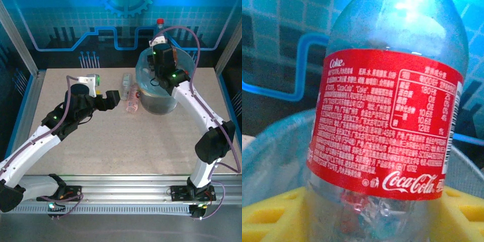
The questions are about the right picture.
### What's the range from the camera to the bottle seen at (396,35)?
Around 6.4 centimetres

### Work out how far pixel (295,150) is from the bottle seen at (396,35).
Around 16.8 centimetres

### Which one is less deep in the scene, pixel (295,150) or pixel (426,195)?
Pixel (426,195)

### How far is pixel (346,115) from me, looking through this camera?
Around 6.5 centimetres

### What is the true 3D distance from pixel (331,70) to pixel (421,107)?
Around 3.5 centimetres

### How far does the camera sit from pixel (331,70)?
Around 7.3 centimetres

### What distance separates pixel (421,107) from the camera?
Around 6.3 centimetres

